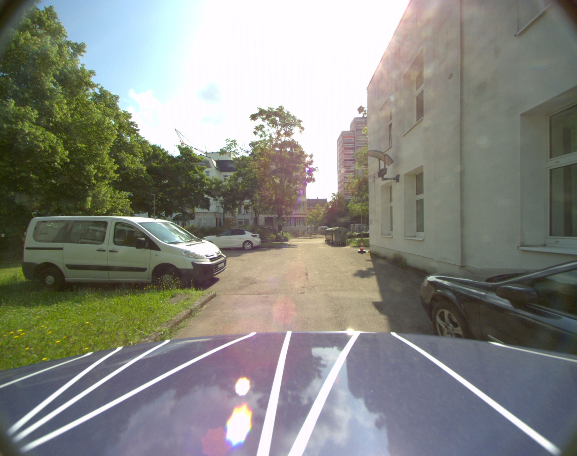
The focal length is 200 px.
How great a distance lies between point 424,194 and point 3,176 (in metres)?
15.4

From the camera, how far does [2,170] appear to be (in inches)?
306

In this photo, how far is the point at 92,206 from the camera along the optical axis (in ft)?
35.1

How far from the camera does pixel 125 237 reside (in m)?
5.48

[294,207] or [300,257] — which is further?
[294,207]

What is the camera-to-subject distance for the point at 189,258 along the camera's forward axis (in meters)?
4.91

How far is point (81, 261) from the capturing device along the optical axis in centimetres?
472

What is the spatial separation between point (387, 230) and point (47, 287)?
10.8m

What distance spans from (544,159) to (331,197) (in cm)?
6125

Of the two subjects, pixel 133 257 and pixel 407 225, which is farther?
pixel 407 225

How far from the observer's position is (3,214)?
8.41 metres

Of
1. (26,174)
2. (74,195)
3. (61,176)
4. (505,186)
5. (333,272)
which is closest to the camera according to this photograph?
(505,186)

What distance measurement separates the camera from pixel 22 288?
4.89 meters

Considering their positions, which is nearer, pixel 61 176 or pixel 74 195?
pixel 61 176

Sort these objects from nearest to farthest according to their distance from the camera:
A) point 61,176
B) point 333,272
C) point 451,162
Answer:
1. point 451,162
2. point 333,272
3. point 61,176

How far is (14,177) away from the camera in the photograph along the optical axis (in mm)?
8043

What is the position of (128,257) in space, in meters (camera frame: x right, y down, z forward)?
(-3.76, 0.63, 4.71)

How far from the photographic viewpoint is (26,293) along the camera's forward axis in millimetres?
4919

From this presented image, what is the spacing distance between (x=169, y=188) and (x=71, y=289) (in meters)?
18.3

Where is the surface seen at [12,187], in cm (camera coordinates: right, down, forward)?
(-1130, -173, 825)

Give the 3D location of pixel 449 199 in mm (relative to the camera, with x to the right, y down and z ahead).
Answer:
(4510, -876, 5715)

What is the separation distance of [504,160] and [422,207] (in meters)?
2.62

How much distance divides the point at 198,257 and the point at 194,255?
0.47 feet
